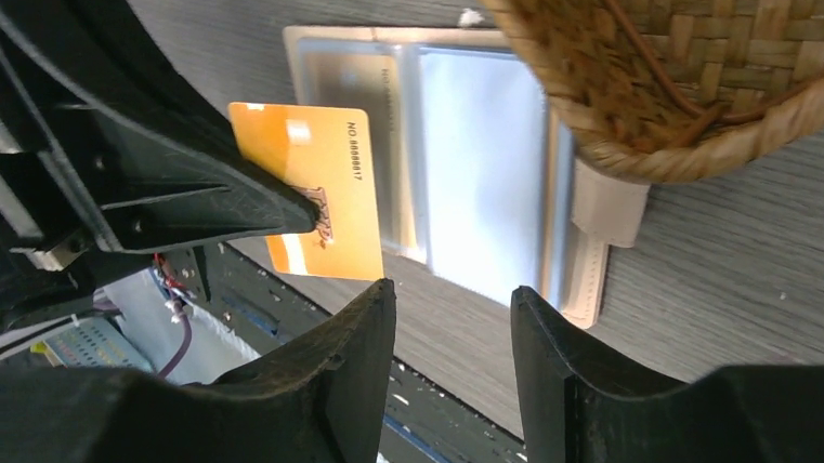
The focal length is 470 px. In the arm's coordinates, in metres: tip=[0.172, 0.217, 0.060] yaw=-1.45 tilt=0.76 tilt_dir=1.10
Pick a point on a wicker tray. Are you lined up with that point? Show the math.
Wicker tray: pixel (696, 70)
Spot straight below the gripper: (512, 251)
Offset right in the image ≈ 0.048 m
Offset up in the image ≈ 0.068 m
Image right, in the arm's axes = (cos(yaw), sin(yaw)) = (cos(-1.45), sin(-1.45)) = (0.121, -0.993)
Image up, in the arm's axes = (-sin(yaw), cos(yaw)) = (0.993, 0.121)
Move = offset right * image right + offset up * image up = 0.048 * (0.121, -0.993) + 0.068 * (0.993, 0.121) = (0.073, -0.039) m
New position = tip + move = (0.172, 0.217) + (0.073, -0.039) = (0.245, 0.178) m
Length of the move = sqrt(0.073^2 + (-0.039)^2) = 0.083 m
Lined up (within 0.02 m)? 0.083 >= 0.02, so no
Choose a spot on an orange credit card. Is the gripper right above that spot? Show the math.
Orange credit card: pixel (304, 142)
Spot straight below the gripper: (512, 251)
Offset right in the image ≈ -0.079 m
Offset up in the image ≈ 0.034 m
Image right, in the arm's axes = (cos(yaw), sin(yaw)) = (cos(-1.45), sin(-1.45)) = (0.121, -0.993)
Image up, in the arm's axes = (-sin(yaw), cos(yaw)) = (0.993, 0.121)
Move = offset right * image right + offset up * image up = -0.079 * (0.121, -0.993) + 0.034 * (0.993, 0.121) = (0.024, 0.083) m
New position = tip + move = (0.172, 0.217) + (0.024, 0.083) = (0.196, 0.300) m
Length of the move = sqrt(0.024^2 + 0.083^2) = 0.086 m
Lined up (within 0.02 m)? 0.086 >= 0.02, so no
